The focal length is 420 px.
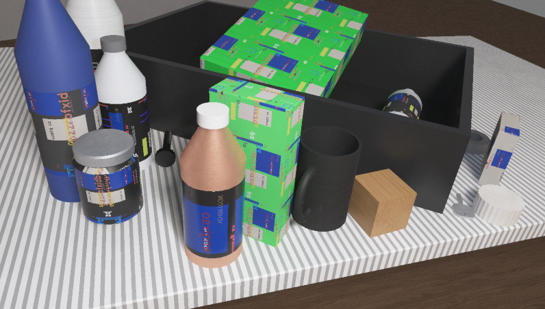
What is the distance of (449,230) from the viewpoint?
53.8 cm

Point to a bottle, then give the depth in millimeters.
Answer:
[123, 96], 532 millimeters

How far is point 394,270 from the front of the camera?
4.693 ft

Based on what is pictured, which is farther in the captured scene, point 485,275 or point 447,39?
point 485,275

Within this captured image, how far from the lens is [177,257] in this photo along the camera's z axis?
46.6cm

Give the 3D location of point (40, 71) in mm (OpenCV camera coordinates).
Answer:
(-243, -86, 440)

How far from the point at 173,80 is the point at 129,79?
0.111m

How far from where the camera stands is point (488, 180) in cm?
62.4

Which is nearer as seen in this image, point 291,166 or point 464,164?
point 291,166

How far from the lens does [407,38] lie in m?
0.847

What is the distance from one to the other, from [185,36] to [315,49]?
35.7cm

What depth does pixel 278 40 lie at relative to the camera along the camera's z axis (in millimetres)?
721

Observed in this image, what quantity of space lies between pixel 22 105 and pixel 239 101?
20.51 inches

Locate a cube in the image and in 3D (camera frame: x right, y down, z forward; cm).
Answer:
[381, 202], at (12.5, 5.5, 48.7)

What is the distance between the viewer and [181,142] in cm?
67.4

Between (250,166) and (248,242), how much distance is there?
3.97 inches

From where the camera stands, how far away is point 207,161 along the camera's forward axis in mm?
392

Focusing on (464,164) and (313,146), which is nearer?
(313,146)

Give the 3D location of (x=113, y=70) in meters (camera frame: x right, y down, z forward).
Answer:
(-0.197, -0.104, 0.524)

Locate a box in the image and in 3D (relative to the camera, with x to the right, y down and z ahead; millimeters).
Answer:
(289,42), at (29, -191, 720)
